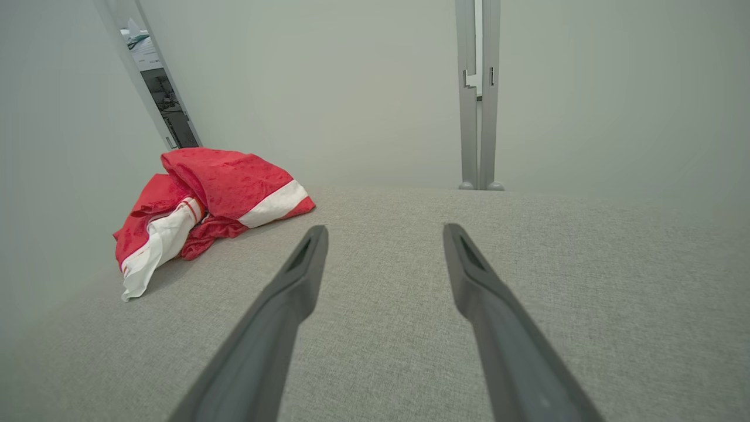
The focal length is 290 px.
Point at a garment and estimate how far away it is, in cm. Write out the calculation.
Location: (222, 191)
Edges: (116, 242), (272, 164)
Size in pixels = sqrt((272 - 116)^2 + (242 - 164)^2) = 174 px
Real size ≈ 25.1 cm
Depth = focal length * real size / size in pixels = 290 * 25.1 / 174 = 41.8 cm
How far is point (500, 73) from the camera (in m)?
0.590
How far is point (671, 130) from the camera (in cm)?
51.4
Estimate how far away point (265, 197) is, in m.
0.416
